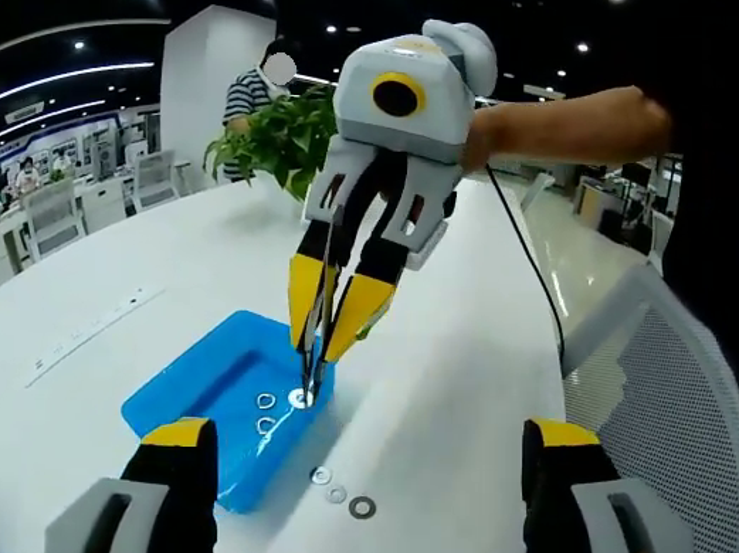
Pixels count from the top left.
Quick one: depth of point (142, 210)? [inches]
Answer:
77.0in
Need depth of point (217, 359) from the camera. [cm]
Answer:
25.9cm
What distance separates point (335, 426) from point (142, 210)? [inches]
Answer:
104.1in
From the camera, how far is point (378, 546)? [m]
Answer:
0.140m
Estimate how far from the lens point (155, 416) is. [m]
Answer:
0.184m
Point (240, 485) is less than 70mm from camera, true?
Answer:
No
